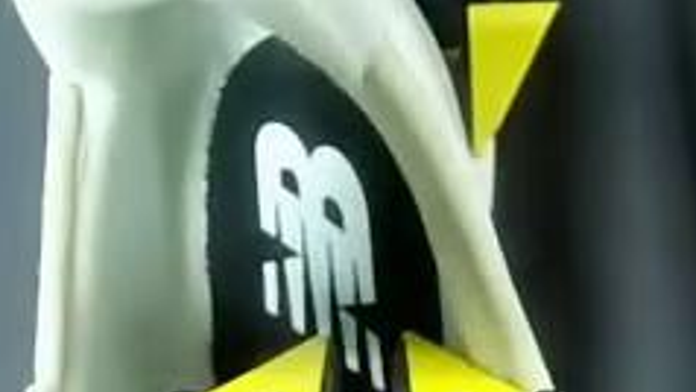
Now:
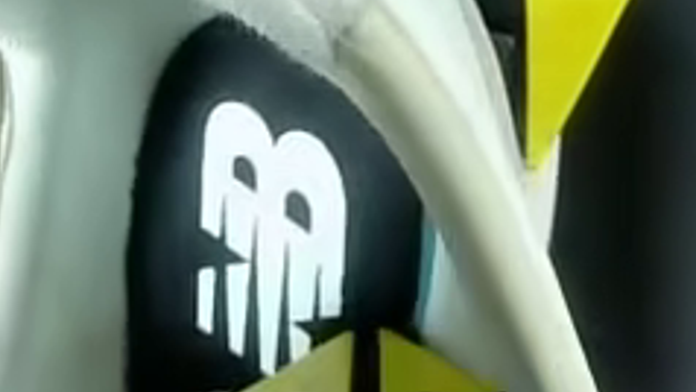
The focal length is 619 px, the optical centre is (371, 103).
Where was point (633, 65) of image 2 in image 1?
[548, 71]
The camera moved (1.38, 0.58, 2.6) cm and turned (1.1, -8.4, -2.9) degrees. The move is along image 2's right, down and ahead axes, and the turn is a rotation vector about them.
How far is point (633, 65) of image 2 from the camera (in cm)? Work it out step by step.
In image 1: (548, 71)
Lens distortion: too large to triangulate
Depth by eye ≈ 13.2 cm
